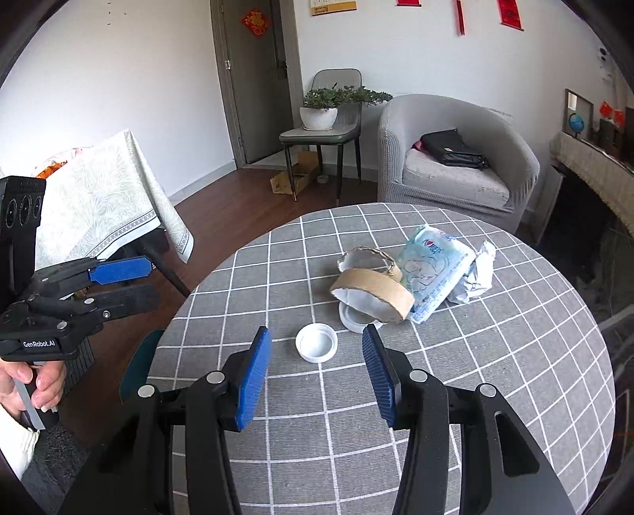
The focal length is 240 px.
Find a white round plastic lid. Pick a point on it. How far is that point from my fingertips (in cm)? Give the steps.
Where the fingertips would meet: at (318, 334), depth: about 12.9 cm
White round plastic lid: at (316, 342), depth: about 18.4 cm
Ahead = object depth - fingertip depth = 18.4 - 12.9 = 5.5 cm
Right of the fingertips: about -0.1 cm
Down from the fingertips: about 2.2 cm
Distance = sqrt(ahead^2 + right^2 + down^2) = sqrt(5.5^2 + (-0.1)^2 + 2.2^2) = 5.9 cm
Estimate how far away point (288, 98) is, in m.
2.320
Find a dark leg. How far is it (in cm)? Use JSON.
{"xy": [287, 149], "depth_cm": 132.7}
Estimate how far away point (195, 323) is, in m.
0.207
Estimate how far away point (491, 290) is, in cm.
20.3
